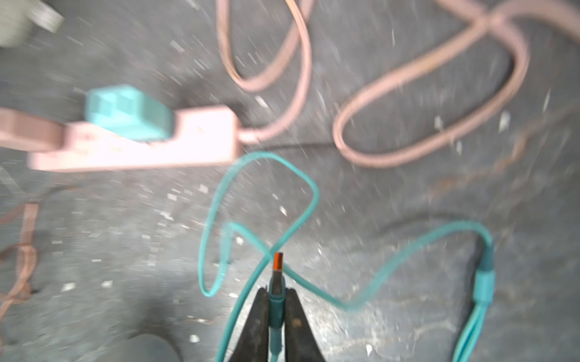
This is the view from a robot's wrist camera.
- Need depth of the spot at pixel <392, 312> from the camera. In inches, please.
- Around 6.7 inches.
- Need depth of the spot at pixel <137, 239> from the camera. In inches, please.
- Around 8.5 inches.
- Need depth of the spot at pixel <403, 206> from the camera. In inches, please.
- Around 6.9 inches.
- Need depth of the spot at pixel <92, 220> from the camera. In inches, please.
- Around 9.0 inches.
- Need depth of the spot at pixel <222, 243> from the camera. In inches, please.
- Around 7.9 inches.
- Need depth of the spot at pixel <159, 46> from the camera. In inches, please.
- Around 9.4 inches.
